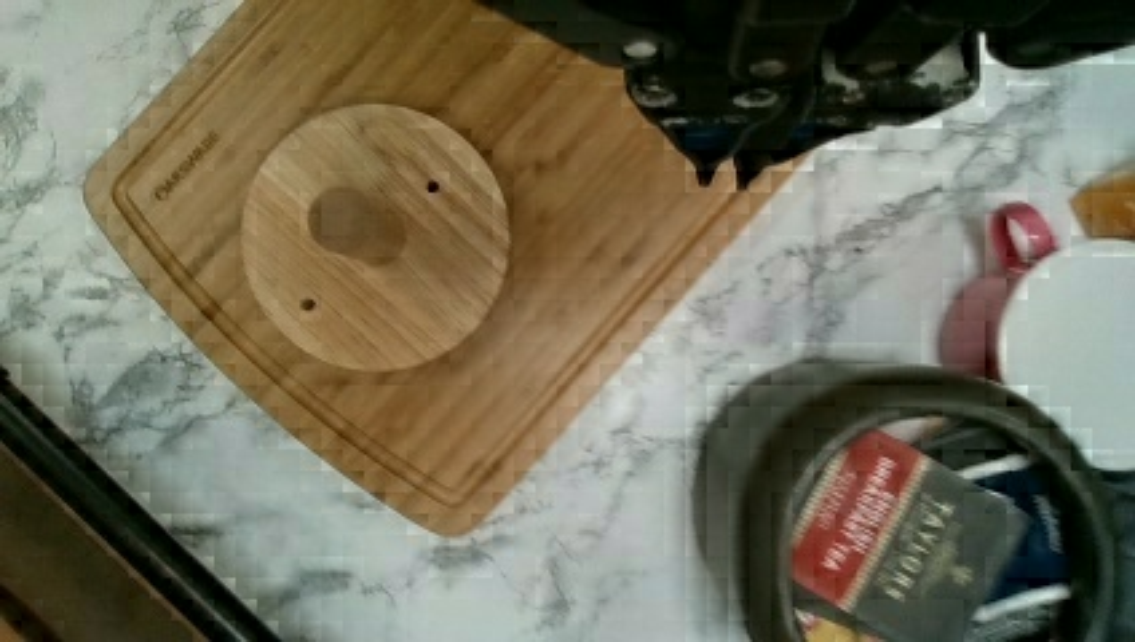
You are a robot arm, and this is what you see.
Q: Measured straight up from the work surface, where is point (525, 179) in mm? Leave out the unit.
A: 20
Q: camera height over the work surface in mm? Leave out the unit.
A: 485
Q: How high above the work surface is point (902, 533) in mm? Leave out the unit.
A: 132
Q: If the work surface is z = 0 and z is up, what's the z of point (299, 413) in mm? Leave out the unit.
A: 19
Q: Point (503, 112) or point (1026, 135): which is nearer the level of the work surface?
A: point (1026, 135)
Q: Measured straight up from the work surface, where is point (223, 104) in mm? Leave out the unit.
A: 19
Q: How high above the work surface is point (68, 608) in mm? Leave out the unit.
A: 78
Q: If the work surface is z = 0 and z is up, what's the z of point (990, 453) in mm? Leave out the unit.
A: 119
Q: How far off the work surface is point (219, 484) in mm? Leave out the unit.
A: 0
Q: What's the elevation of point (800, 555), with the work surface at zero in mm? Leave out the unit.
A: 131
